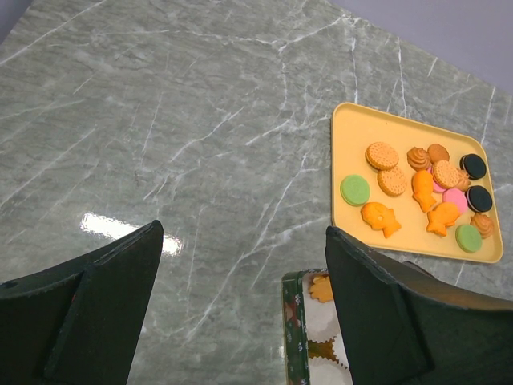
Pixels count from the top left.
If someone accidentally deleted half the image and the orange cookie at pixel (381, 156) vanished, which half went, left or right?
right
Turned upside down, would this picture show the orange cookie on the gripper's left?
yes
